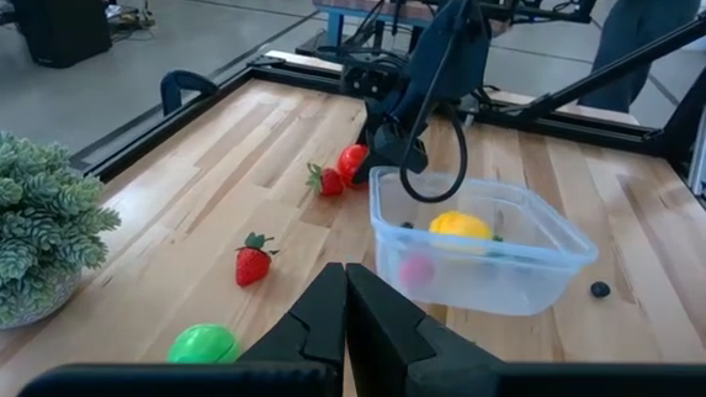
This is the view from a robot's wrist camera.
Must the end effector translate rightward to align with the tiny dark berry seen at (600, 290)?
(A) Yes
(B) No
A

Along the line the hand is pointing, how far ahead of the fingertips does the strawberry seen at (253, 264) lie?
(A) 5.8 centimetres
(B) 9.2 centimetres
(C) 23.1 centimetres
(D) 14.6 centimetres
C

sideways offset the bushy grey-green plant vs gripper
(A) 20.8 centimetres to the right
(B) 20.8 centimetres to the left
B

How far must the end effector move forward until its tips are level with the bushy grey-green plant?
(A) 26.7 centimetres
(B) 14.3 centimetres
B

What is the remaining forward travel for the fingers to reach the tiny dark berry seen at (600, 290)?
(A) 24.0 centimetres
(B) 15.7 centimetres
A

